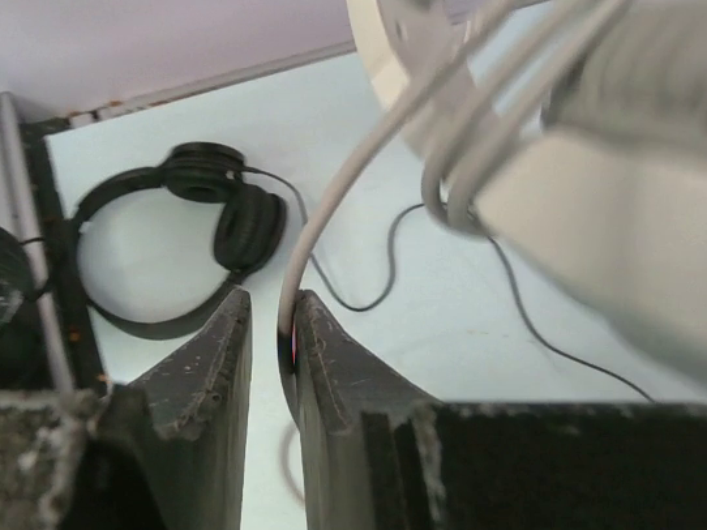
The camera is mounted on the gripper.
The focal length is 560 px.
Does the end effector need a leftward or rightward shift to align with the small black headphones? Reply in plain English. Compared with the jaws, the small black headphones are off to the left.
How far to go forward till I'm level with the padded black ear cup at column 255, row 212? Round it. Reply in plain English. The fingertips would come level with the padded black ear cup at column 255, row 212 after a forward move of 20 cm.
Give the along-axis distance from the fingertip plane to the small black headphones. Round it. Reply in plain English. Along the tool axis, the small black headphones sit beyond the tool tip by 24 cm.
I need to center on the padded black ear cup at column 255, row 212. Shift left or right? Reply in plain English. From the hand's current position, the padded black ear cup at column 255, row 212 is to the left.
